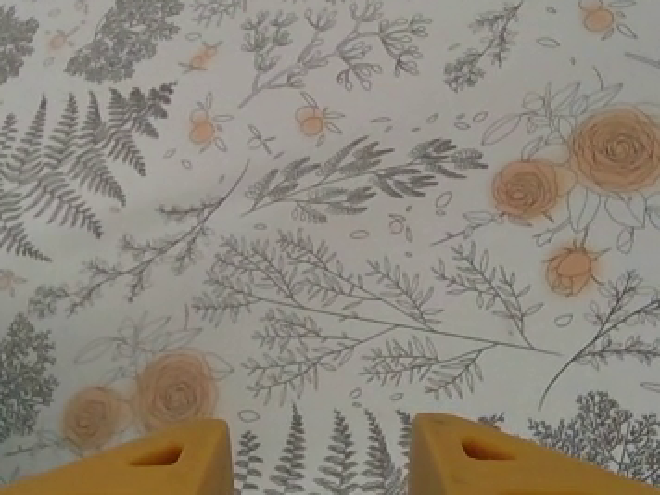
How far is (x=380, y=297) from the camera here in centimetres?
31.2

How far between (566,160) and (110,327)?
0.716 ft

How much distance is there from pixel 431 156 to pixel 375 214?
1.42 inches

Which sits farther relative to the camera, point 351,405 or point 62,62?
point 62,62

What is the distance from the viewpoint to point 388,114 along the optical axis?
34.0cm

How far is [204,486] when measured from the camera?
0.078 meters

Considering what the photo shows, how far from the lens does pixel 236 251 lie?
1.108 ft

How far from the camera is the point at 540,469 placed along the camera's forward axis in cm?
7.8

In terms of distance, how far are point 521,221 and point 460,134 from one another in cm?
4.9

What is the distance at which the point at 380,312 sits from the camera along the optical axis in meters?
0.310

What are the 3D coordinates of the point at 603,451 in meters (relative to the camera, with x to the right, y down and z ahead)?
(0.099, 0.073, 0.271)

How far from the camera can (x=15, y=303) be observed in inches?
14.21

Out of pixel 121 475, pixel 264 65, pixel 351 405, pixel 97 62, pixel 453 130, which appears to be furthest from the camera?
pixel 97 62

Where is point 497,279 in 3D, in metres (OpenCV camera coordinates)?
(0.068, 0.012, 0.301)

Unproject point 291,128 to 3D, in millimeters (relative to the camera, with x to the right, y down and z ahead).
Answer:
(-18, -58, 351)

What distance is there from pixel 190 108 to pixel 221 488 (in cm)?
30.5

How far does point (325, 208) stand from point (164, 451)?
0.828 feet

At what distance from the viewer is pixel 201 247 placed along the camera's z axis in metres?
0.343

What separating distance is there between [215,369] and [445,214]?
0.394ft

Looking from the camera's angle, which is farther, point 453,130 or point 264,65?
point 264,65

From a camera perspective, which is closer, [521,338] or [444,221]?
[521,338]

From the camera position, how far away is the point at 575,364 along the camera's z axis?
0.283 meters

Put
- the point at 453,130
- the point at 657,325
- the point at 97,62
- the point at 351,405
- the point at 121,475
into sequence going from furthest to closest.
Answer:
the point at 97,62, the point at 453,130, the point at 351,405, the point at 657,325, the point at 121,475
